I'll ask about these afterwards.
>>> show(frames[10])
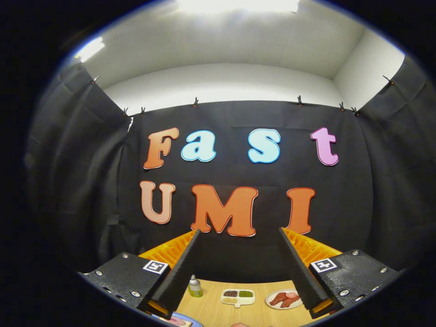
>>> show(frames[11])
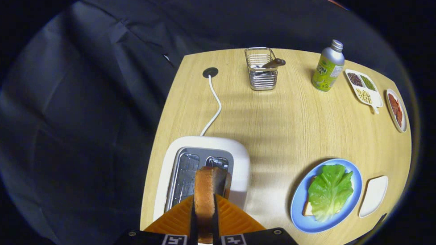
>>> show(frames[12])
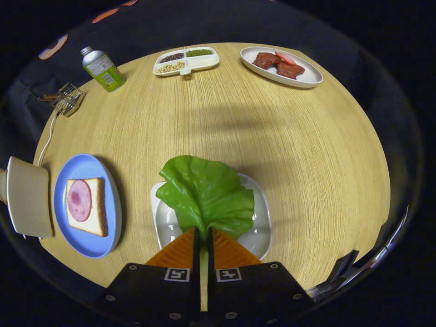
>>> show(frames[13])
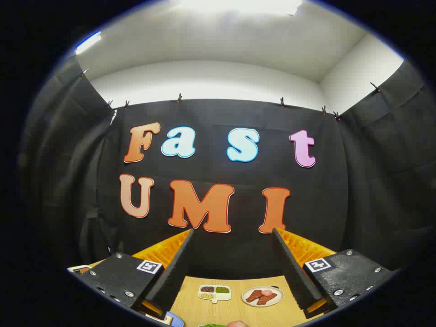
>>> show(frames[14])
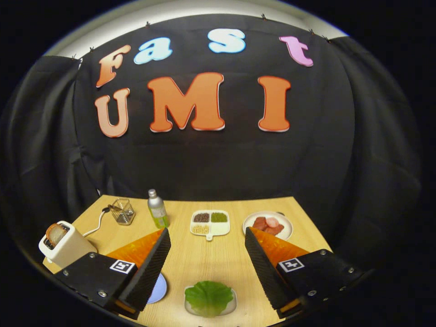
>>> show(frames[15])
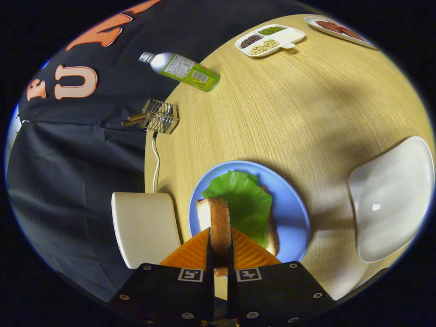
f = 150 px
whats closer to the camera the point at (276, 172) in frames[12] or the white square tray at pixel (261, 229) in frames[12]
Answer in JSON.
{"estimate": "white square tray at pixel (261, 229) in frames[12]"}
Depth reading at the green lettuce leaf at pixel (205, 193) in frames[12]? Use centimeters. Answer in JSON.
{"estimate_cm": 15.2}
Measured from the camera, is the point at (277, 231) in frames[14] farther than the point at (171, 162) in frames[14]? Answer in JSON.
{"estimate": false}
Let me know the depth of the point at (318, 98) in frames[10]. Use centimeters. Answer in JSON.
{"estimate_cm": 135.1}
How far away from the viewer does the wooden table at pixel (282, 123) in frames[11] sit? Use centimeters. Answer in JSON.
{"estimate_cm": 34.8}
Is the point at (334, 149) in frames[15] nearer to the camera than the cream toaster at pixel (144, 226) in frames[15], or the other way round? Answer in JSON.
{"estimate": "point at (334, 149) in frames[15]"}
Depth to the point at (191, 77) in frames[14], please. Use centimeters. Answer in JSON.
{"estimate_cm": 54.9}
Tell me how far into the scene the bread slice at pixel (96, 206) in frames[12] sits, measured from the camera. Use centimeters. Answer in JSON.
{"estimate_cm": 16.1}
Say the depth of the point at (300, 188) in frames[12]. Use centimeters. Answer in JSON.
{"estimate_cm": 17.9}
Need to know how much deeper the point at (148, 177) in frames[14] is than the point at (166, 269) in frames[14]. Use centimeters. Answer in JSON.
{"estimate_cm": 45.7}
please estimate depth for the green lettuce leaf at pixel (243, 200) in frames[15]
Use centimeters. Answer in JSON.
{"estimate_cm": 18.1}
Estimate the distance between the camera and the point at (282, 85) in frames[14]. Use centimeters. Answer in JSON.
{"estimate_cm": 53.4}
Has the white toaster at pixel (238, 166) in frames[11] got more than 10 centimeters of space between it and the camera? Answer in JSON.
{"estimate": true}
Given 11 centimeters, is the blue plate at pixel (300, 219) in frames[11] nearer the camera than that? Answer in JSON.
{"estimate": false}
